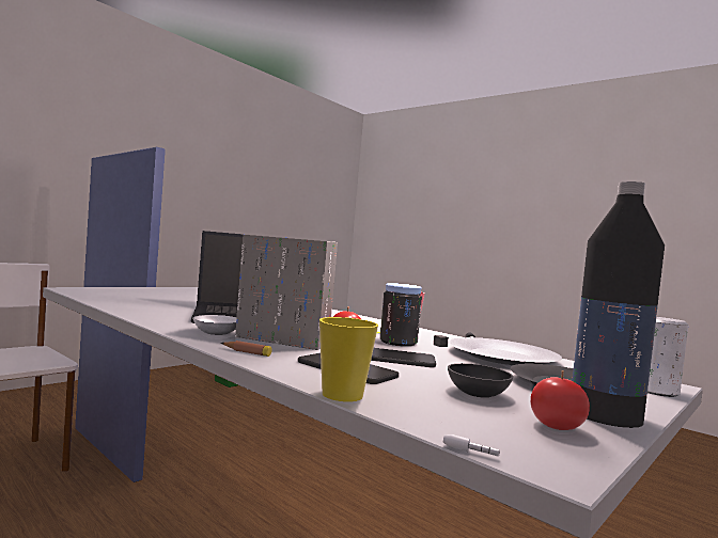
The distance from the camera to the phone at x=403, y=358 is 860 mm.
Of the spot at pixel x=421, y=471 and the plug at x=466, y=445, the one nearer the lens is the plug at x=466, y=445.
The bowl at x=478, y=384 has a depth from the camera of 670 mm.
